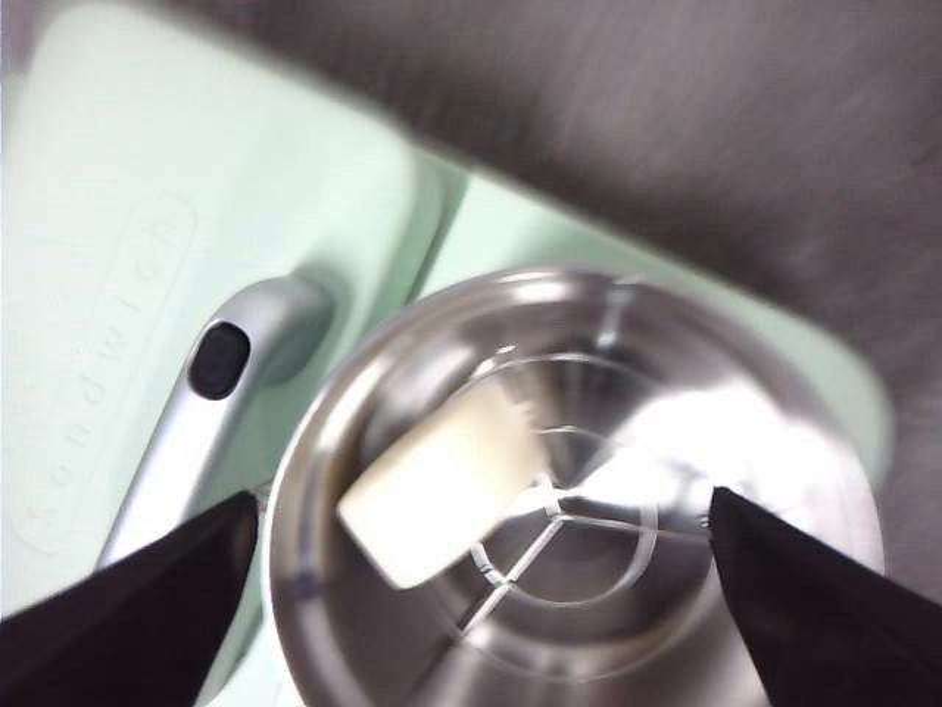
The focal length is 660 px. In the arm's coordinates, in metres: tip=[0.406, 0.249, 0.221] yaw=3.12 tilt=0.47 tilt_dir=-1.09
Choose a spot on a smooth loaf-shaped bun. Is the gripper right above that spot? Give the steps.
Smooth loaf-shaped bun: pixel (437, 483)
Going straight down, the gripper lands at: (542, 461)
Gap right in the picture ≈ -0.027 m
Gap up in the picture ≈ -0.005 m
Picture right, in the arm's axes = (cos(yaw), sin(yaw)) = (cos(3.12), sin(3.12)) = (-1.000, 0.022)
Picture up, in the arm's axes = (-sin(yaw), cos(yaw)) = (-0.022, -1.000)
Move = gap right × picture right + gap up × picture up = -0.027 × (-1.000, 0.022) + (-0.005) × (-0.022, -1.000) = (0.027, 0.004) m
New position = tip + move = (0.406, 0.249) + (0.027, 0.004) = (0.433, 0.253) m
Distance to move = √(0.027² + 0.004²) = 0.027 m
Lined up (within 0.02 m)? 0.027 ≥ 0.02, so no
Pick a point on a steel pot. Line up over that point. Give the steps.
Steel pot: pixel (795, 444)
Going straight down, the gripper lands at: (542, 461)
Gap right in the picture ≈ 0.063 m
Gap up in the picture ≈ 0.010 m
Picture right, in the arm's axes = (cos(yaw), sin(yaw)) = (cos(3.12), sin(3.12)) = (-1.000, 0.022)
Picture up, in the arm's axes = (-sin(yaw), cos(yaw)) = (-0.022, -1.000)
Move = gap right × picture right + gap up × picture up = 0.063 × (-1.000, 0.022) + 0.010 × (-0.022, -1.000) = (-0.063, -0.009) m
New position = tip + move = (0.406, 0.249) + (-0.063, -0.009) = (0.343, 0.240) m
Distance to move = √((-0.063)² + (-0.009)²) = 0.064 m
Lined up before the move (within 0.02 m)? 0.064 ≥ 0.02, so no
